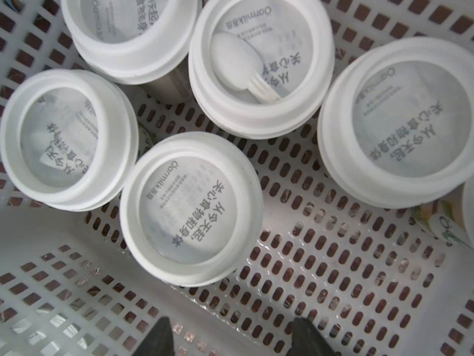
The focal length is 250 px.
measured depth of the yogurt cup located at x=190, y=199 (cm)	12.8
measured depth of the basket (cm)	14.8
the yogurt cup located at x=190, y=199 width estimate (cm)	6.7
